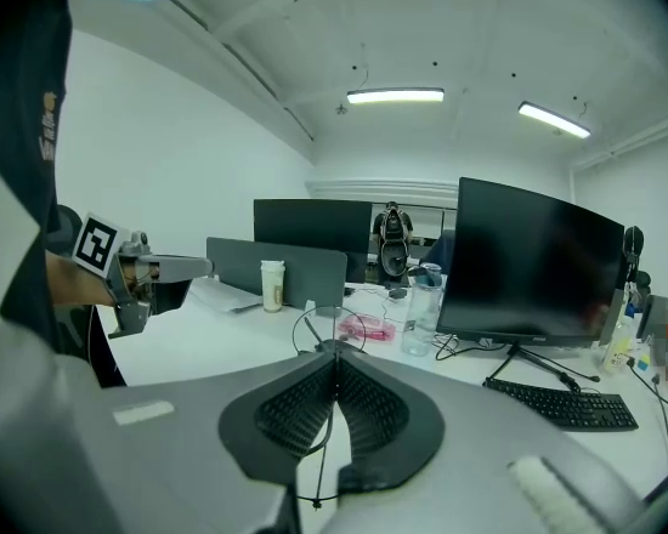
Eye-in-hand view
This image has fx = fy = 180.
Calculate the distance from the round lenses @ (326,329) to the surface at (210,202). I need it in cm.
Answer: Looks like 188 centimetres.
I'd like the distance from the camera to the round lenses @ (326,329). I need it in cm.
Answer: The depth is 59 centimetres.
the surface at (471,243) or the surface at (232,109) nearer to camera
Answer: It's the surface at (471,243).
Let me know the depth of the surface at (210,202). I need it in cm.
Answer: Around 166 centimetres.
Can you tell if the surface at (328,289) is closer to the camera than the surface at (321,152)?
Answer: yes
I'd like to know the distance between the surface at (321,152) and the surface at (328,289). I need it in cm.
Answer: That's roughly 376 centimetres.
